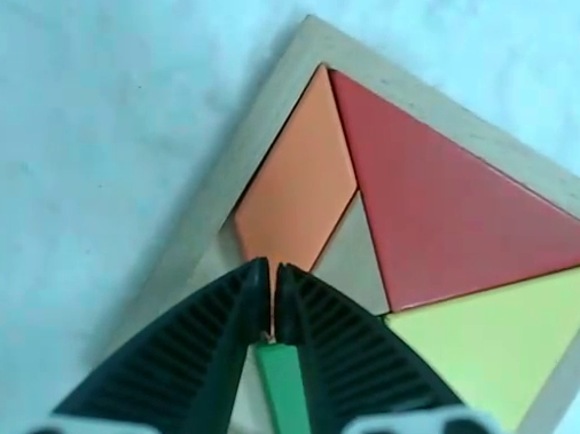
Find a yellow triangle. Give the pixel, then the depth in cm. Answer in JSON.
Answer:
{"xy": [500, 331], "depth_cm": 14.3}

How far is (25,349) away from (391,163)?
0.365 ft

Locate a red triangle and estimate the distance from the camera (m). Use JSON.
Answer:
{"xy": [443, 198], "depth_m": 0.139}

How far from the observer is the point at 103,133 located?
5.48 inches

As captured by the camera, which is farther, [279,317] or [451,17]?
[451,17]

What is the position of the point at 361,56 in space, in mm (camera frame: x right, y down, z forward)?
(19, -43, 136)

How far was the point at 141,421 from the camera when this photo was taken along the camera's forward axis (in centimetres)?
7.9

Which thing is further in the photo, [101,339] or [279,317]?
[101,339]

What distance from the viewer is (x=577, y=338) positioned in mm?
145

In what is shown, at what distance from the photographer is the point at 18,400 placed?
0.144 meters

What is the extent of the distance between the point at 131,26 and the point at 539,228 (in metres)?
0.123

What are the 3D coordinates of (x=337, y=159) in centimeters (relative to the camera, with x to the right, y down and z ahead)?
(1.3, -1.5, 13.7)

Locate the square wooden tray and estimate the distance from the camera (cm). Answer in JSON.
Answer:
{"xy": [224, 181], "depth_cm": 13.8}

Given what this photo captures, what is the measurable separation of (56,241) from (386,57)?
10.3cm

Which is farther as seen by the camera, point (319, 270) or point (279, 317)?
point (319, 270)

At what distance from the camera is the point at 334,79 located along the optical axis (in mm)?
136

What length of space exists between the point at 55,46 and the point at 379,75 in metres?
0.086

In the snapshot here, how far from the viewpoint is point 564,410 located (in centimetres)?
14.7

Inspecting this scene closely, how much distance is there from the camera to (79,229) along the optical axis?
141 mm

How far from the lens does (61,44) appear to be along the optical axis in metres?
0.136
